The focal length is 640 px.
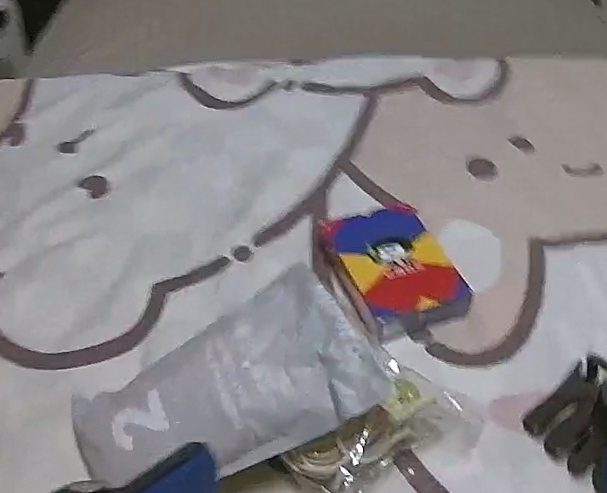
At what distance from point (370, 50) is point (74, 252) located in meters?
0.384

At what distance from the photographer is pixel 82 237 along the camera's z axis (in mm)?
408

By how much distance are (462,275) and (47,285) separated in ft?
0.845

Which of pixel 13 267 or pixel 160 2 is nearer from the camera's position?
pixel 13 267

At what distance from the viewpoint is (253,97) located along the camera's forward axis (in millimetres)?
532

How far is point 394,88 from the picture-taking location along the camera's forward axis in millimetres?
541

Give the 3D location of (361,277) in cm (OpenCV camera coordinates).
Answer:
(3.3, 1.8, 35.9)

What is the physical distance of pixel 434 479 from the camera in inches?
10.80

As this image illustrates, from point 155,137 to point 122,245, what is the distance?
0.406 feet

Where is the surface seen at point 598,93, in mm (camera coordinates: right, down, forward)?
(267, -148, 531)

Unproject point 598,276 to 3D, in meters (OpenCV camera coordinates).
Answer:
(0.186, 0.017, 0.372)

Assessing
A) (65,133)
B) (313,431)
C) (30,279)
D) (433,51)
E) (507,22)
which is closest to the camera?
(313,431)

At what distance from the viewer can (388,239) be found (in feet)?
1.251

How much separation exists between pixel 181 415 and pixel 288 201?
20.2 centimetres

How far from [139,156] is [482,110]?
0.927 feet

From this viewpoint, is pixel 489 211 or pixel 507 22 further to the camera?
pixel 507 22

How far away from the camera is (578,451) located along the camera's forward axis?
270 mm

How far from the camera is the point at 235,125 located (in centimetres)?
50.3

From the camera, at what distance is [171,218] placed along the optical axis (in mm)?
421

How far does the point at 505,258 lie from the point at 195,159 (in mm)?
237

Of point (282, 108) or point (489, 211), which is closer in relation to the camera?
point (489, 211)

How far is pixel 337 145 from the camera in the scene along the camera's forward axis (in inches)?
18.91

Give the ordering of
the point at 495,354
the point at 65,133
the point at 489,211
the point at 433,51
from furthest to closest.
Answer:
the point at 433,51 > the point at 65,133 > the point at 489,211 > the point at 495,354
